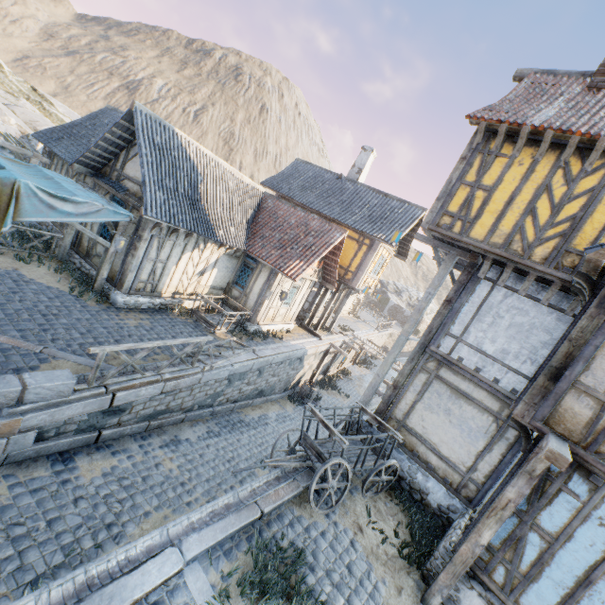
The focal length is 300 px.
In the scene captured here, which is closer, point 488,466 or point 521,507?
point 521,507

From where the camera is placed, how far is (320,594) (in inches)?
191

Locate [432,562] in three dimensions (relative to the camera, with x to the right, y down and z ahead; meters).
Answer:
(2.68, 5.37, 6.24)

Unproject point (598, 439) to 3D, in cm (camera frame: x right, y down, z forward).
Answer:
(483, 223, 493)

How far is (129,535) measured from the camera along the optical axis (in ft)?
18.7

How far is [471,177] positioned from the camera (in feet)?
27.1

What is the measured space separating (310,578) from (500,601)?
355 cm

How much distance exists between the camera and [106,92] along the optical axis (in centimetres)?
6175

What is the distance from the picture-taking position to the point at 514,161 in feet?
25.4

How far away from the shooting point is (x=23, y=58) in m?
58.1

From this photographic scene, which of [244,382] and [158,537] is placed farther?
[244,382]

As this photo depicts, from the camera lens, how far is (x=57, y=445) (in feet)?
20.7

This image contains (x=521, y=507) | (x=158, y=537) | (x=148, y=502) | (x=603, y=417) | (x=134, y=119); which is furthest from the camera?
(x=134, y=119)

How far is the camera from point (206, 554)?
15.7ft

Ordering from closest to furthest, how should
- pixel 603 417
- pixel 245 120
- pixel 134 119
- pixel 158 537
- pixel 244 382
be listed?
pixel 158 537
pixel 603 417
pixel 134 119
pixel 244 382
pixel 245 120

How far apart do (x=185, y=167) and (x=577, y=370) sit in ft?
42.5

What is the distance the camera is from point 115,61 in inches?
2667

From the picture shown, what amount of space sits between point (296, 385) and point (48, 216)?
14.0 m

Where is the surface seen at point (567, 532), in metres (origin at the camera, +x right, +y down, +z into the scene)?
(4.48, 3.89, 5.11)

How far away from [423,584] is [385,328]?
30.7 meters

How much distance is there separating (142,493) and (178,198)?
911 cm

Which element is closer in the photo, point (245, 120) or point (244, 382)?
point (244, 382)

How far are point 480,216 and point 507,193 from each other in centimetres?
77
